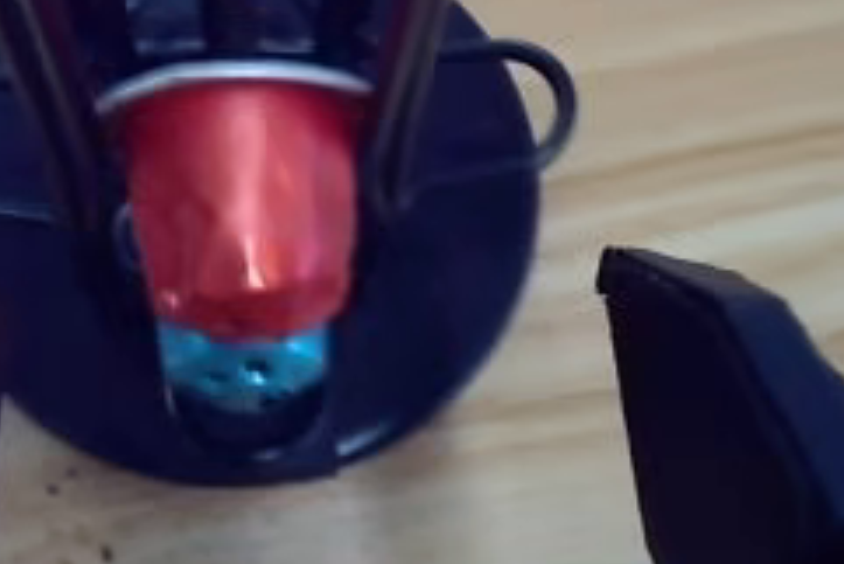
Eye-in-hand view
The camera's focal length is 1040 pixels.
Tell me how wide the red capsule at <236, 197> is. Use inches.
1.1 inches
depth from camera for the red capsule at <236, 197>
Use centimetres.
11.8 centimetres
